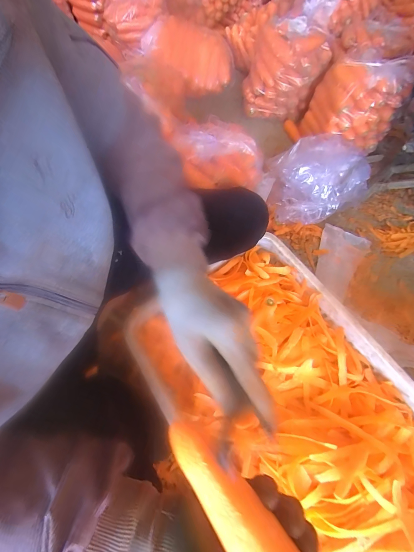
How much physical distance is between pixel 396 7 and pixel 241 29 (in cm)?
57.8

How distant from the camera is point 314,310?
520 mm

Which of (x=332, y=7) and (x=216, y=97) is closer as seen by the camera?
(x=332, y=7)

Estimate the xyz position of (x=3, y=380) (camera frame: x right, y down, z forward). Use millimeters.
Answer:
(-150, 75, 194)

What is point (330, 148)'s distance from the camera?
2.654 feet

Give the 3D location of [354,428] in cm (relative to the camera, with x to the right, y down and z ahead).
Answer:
(23.2, 23.5, 42.6)

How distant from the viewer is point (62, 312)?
0.773 ft

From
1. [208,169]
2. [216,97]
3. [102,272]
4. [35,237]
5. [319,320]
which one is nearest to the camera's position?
[35,237]

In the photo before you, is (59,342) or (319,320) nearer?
(59,342)

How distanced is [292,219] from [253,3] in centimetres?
100.8

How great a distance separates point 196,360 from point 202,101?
1.15 m

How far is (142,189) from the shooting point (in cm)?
29.3

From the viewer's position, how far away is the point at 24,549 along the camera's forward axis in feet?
0.66

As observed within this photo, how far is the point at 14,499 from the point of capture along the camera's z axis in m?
0.21

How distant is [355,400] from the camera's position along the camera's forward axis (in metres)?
0.47

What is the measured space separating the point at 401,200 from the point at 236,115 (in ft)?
2.36

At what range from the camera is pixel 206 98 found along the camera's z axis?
3.338 feet

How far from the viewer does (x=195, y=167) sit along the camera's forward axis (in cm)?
62.5

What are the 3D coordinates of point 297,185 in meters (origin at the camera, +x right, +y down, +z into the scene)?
(0.299, -0.306, 0.822)

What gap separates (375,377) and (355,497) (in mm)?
200

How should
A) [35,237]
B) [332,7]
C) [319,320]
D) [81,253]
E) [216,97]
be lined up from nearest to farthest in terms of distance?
[35,237]
[81,253]
[319,320]
[332,7]
[216,97]

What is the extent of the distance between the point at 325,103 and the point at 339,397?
0.88m

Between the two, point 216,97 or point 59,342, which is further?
point 216,97
